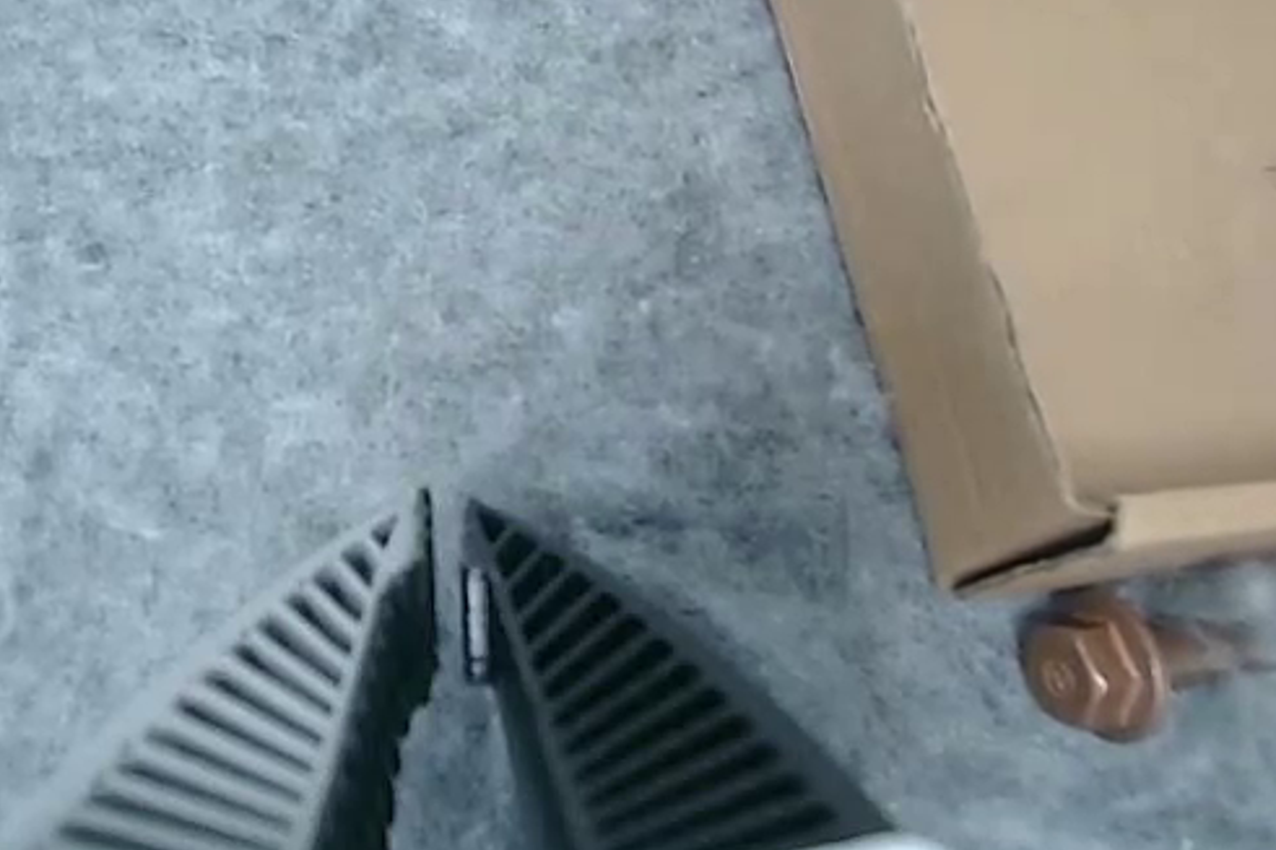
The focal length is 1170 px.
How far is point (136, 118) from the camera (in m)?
0.19
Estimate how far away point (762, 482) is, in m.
0.17
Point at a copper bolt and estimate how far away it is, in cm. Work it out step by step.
Position in the image: (1103, 669)
Edges: (1110, 739), (1147, 620)
Apparent size = √((1147 − 1110)² + (739 − 620)²) = 125 px
True size ≈ 1.7 cm
Distance = focal length × true size / apparent size = 1170 × 1.7 / 125 = 15.9 cm
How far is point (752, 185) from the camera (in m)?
0.20
